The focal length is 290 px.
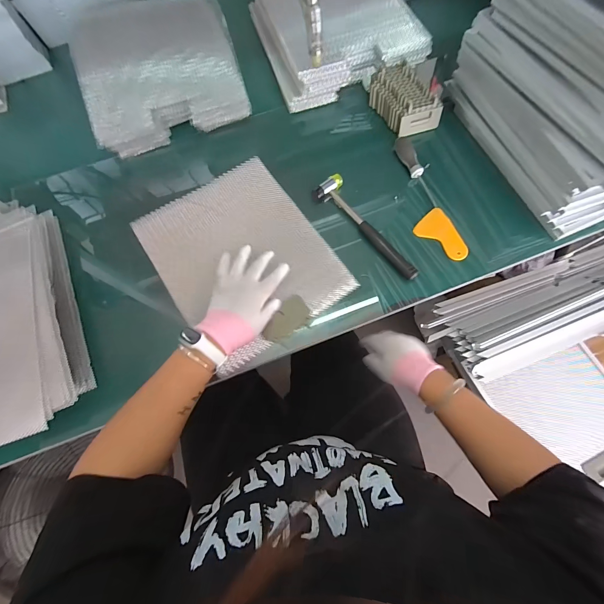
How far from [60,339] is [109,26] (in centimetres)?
58.3

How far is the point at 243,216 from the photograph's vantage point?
1.824 feet

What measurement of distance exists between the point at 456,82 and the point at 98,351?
0.828 metres

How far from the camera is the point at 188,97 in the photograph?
0.538m

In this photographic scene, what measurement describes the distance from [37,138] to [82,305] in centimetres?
52.2

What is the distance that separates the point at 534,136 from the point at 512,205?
0.129m

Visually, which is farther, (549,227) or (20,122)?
(20,122)

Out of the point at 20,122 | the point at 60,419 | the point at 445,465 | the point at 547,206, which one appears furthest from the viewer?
the point at 20,122

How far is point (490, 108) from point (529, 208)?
0.631 feet

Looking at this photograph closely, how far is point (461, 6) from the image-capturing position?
840 mm

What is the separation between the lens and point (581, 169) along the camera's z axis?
423mm

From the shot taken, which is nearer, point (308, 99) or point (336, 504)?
point (336, 504)

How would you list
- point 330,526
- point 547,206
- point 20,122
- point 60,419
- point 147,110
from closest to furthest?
point 330,526 → point 60,419 → point 547,206 → point 147,110 → point 20,122

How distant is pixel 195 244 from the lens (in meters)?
0.532

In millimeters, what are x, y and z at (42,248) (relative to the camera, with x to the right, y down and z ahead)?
(-440, -91, 497)

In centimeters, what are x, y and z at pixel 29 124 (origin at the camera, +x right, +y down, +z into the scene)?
(-64.6, -42.0, 69.8)

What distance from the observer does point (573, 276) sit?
66.5cm

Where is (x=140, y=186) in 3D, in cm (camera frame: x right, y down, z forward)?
(-55.9, -39.9, 101.4)

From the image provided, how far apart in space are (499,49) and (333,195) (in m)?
0.331

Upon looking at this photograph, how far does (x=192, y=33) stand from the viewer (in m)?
0.573

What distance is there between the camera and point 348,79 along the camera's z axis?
60.4 cm

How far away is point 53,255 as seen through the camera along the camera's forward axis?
19.98 inches

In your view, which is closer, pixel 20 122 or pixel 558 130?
pixel 558 130
